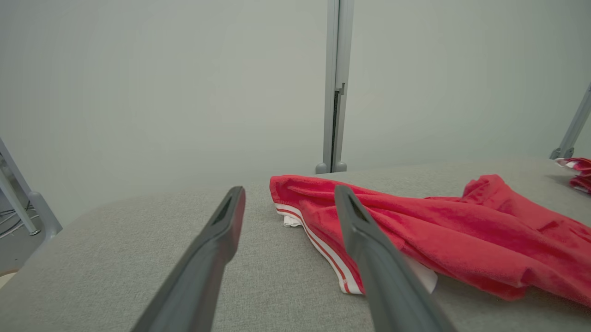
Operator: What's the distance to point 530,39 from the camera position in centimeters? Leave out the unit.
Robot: 68.4
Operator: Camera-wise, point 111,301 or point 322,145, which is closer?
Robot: point 111,301
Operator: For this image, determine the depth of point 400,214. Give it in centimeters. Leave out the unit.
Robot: 23.4
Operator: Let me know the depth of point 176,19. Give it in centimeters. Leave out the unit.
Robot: 55.7
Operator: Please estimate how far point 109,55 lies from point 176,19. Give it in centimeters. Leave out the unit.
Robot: 20.2
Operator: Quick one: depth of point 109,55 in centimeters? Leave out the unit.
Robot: 57.1
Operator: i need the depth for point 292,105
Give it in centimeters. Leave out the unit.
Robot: 70.1
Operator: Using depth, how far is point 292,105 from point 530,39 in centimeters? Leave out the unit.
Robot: 80.4
